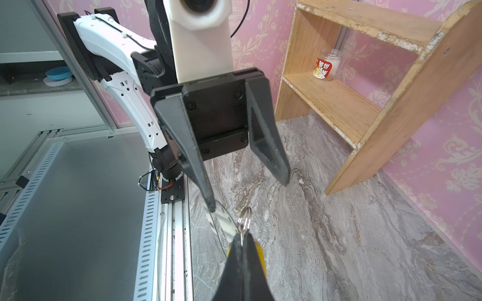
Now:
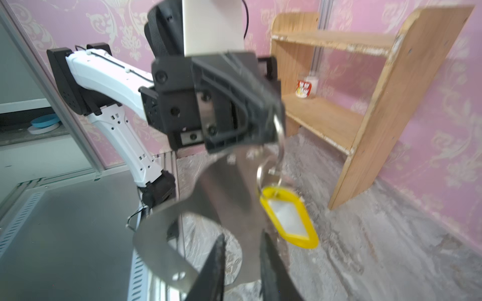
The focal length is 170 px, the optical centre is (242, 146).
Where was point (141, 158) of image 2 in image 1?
[149, 125]
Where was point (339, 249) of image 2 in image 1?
[327, 231]
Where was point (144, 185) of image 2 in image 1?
[153, 151]
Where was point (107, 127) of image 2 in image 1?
[117, 93]
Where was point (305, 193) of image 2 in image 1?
[305, 176]
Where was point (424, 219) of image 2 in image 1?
[414, 215]
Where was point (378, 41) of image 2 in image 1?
[415, 32]
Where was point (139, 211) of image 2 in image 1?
[149, 172]
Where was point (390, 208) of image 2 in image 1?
[385, 201]
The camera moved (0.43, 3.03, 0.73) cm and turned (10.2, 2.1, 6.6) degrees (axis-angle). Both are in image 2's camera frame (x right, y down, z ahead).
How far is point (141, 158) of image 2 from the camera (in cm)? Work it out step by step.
Same point in image 1: (149, 125)
Lens distortion: small
Corrected for the turn = (149, 125) rotated by (-10.2, -2.1, -6.6) degrees = (141, 167)
Shift in y = 167 - 158 = 9 px, too small to triangulate
Depth by eye ≈ 42.9 cm
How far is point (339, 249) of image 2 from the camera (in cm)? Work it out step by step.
Same point in image 1: (327, 231)
Lens distortion: small, but non-square pixels can throw off triangulation
Depth by eye ≈ 44.9 cm
